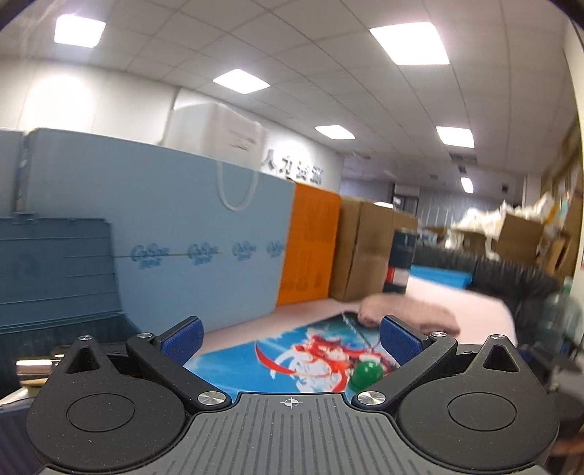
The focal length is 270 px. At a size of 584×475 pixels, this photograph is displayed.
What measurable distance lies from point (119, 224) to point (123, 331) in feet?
0.40

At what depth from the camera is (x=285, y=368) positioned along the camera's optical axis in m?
0.36

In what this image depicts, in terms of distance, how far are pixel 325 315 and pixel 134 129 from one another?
382.4 cm

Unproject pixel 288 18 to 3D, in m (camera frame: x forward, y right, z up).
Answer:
(1.699, -0.045, 1.999)

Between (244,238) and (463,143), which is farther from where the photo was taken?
(463,143)

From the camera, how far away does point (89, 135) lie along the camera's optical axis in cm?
21.1

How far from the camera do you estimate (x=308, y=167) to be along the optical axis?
566.7cm

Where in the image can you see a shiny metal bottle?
(35,367)

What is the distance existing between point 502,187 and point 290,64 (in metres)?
4.90

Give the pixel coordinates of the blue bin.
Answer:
(55, 263)

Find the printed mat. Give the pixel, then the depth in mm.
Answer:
(292,358), 390 mm

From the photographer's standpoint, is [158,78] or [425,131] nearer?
[158,78]

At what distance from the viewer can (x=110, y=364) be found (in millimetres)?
68

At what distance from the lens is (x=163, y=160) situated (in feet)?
0.98

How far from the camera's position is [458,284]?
1.19 metres

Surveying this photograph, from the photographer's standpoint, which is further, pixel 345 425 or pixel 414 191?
pixel 414 191

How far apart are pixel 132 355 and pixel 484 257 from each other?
5.848ft

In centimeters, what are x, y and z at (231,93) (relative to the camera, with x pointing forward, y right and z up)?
(362.1, -95.1, 243.4)

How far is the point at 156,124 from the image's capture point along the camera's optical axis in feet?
10.70

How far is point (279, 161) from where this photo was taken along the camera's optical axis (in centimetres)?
507.0
